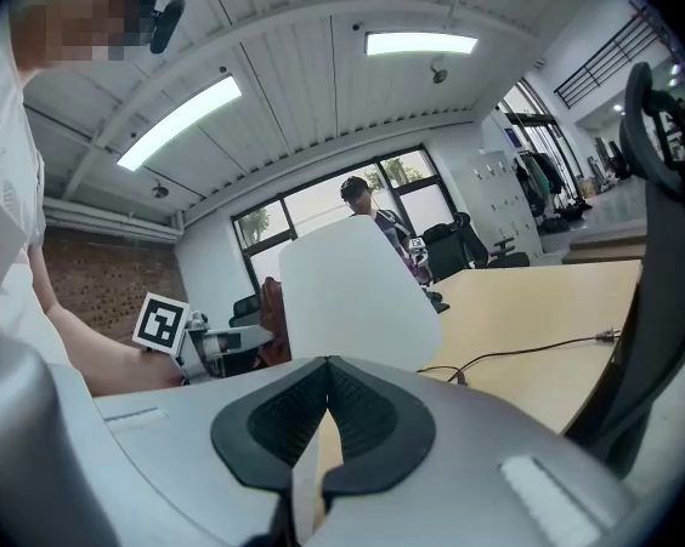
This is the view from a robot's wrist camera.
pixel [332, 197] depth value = 2.74 metres
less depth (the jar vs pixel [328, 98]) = no jar in view
